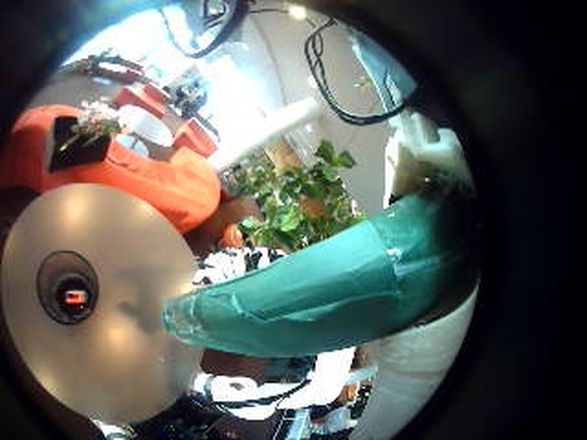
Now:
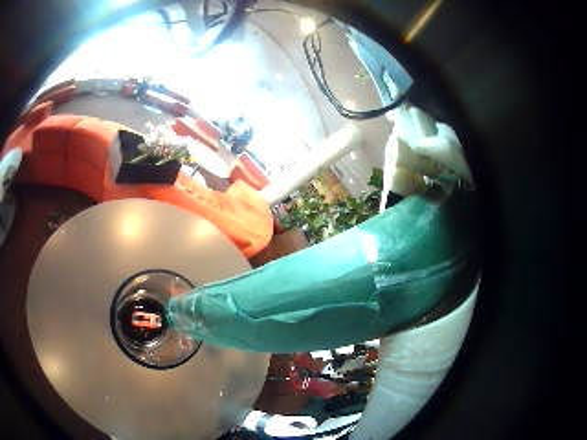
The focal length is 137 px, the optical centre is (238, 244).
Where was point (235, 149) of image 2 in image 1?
[186, 114]
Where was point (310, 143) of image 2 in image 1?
[267, 111]
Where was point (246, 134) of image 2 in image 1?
[200, 99]
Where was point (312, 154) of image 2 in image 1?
[267, 123]
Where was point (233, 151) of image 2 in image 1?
[184, 115]
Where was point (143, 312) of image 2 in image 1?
[73, 290]
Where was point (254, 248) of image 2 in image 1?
[195, 219]
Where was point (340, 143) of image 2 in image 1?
[297, 115]
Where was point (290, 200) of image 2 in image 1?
[240, 168]
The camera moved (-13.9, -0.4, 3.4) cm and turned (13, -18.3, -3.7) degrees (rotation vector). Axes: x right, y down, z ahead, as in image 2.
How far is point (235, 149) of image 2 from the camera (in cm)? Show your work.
In image 1: (186, 114)
Lens distortion: too large to triangulate
Depth ≈ 404.3 cm
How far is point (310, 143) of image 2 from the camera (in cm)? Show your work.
In image 1: (267, 111)
Lens distortion: too large to triangulate
Depth ≈ 357.6 cm
